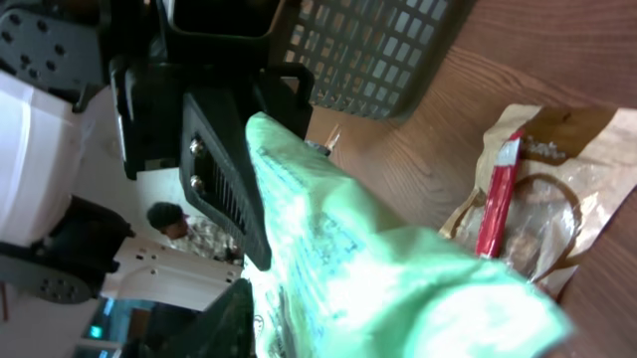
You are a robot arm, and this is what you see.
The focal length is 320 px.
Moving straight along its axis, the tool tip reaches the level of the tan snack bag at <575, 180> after 0.154 m.
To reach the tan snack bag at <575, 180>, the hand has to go right.
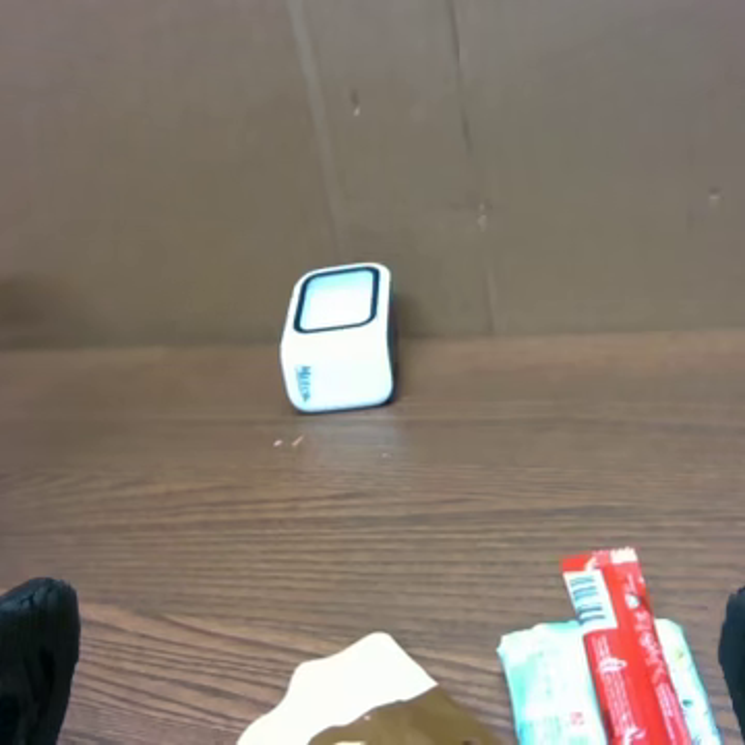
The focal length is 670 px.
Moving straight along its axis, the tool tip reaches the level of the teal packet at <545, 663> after 0.122 m.
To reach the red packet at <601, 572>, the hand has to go right.
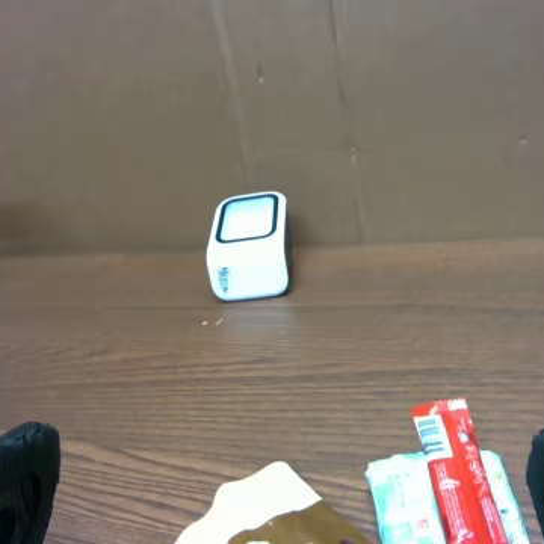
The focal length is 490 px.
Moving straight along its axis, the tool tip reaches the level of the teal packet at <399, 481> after 0.122 m.
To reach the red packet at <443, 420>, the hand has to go right.
